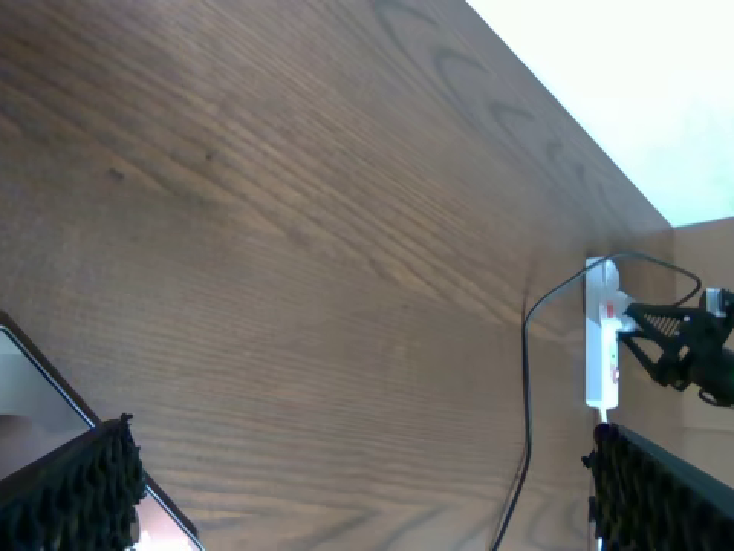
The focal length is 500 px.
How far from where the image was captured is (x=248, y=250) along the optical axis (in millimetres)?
331

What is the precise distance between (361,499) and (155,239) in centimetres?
23.9

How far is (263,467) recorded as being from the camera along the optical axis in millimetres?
320

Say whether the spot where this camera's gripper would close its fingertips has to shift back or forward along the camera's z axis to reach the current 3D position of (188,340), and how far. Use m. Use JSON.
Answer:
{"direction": "forward", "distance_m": 0.201}

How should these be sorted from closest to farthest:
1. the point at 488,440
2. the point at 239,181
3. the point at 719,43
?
the point at 239,181 → the point at 488,440 → the point at 719,43

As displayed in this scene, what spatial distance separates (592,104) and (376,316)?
51.7 cm

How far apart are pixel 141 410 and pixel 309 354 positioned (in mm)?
118

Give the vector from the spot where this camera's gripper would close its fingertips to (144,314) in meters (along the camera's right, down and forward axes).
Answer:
(-0.126, -0.012, 0.186)

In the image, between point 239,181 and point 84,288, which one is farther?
point 239,181

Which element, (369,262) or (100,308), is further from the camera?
(369,262)

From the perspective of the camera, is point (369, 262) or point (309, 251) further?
point (369, 262)

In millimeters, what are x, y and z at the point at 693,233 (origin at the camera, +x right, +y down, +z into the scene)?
(678, -87, 1008)

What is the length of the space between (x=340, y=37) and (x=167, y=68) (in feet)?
0.535

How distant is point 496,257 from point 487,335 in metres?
0.089

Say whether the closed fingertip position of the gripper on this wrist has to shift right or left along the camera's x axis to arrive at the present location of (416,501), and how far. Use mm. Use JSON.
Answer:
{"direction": "right", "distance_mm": 40}

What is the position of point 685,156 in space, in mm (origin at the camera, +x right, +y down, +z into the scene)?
(523, -194, 796)

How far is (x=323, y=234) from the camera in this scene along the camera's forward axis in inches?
14.82

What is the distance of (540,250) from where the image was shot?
0.615m

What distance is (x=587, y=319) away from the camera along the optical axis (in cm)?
67.3

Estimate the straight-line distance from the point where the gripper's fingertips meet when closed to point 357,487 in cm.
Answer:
30.3

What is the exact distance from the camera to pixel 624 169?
85.3cm

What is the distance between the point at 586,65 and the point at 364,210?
0.425 meters

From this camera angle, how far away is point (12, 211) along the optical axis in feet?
0.801

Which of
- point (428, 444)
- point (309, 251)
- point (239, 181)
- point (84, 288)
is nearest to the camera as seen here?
point (84, 288)

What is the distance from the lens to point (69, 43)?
270 millimetres

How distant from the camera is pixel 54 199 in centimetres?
25.7

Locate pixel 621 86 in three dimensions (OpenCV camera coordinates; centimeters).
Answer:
(34.6, -25.7, 66.3)
